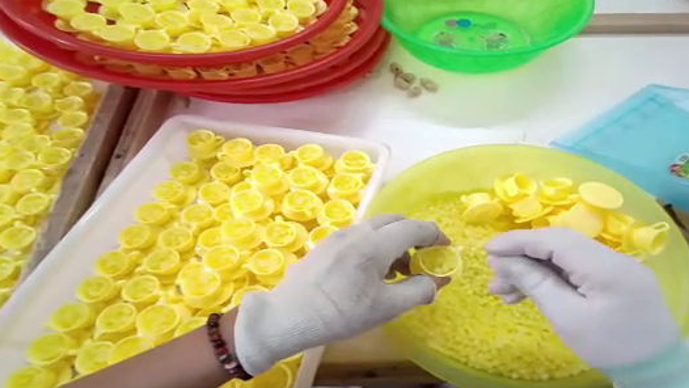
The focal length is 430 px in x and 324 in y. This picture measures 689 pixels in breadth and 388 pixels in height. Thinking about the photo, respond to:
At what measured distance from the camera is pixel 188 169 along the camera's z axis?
0.501m

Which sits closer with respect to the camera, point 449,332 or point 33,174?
point 449,332

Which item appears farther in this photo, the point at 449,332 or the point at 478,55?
the point at 478,55

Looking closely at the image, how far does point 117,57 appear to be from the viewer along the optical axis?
458mm

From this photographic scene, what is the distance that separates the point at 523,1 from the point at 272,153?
48.4cm

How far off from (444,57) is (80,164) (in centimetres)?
45.0

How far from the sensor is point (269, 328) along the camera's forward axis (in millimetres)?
251

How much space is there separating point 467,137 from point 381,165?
0.514 feet

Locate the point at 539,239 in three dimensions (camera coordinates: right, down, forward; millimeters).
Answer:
(114, 35, 238)

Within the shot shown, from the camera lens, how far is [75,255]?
1.378 ft

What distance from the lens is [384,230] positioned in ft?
0.904

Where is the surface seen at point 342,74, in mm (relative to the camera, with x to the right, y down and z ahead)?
(1, -200, 538)

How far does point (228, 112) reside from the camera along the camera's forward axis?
579 millimetres

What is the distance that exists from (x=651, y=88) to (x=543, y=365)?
1.666 ft

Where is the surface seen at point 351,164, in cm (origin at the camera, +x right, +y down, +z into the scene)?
(1.0, -4.2, 45.7)

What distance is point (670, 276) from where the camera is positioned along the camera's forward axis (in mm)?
325

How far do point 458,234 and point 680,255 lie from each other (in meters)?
0.190

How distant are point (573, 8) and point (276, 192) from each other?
1.565 feet

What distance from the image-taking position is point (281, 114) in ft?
1.864

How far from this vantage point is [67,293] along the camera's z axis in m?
0.416
